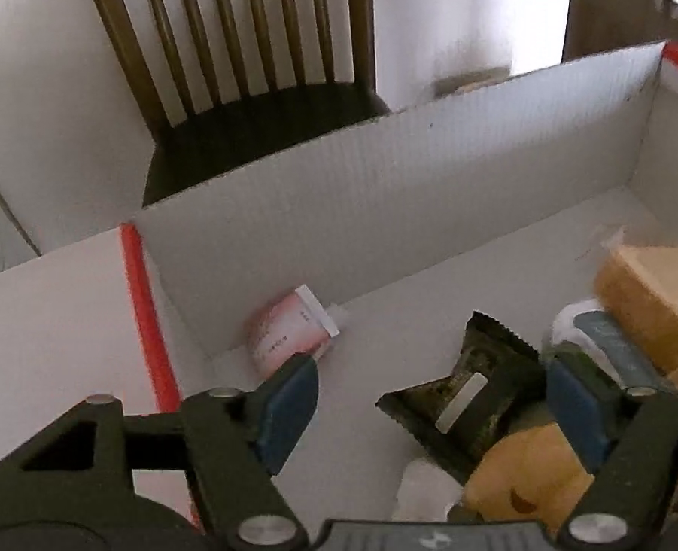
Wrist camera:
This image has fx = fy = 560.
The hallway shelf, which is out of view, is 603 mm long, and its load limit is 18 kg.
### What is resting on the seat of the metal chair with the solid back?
The chair is wooden with a slatted back, and nothing is visible on its seat.

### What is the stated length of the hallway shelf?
603 mm.

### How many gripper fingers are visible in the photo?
Two fingers.

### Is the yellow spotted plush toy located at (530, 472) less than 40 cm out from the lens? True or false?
True

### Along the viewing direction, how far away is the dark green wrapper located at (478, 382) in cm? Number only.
22.4

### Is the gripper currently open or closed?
It is open.

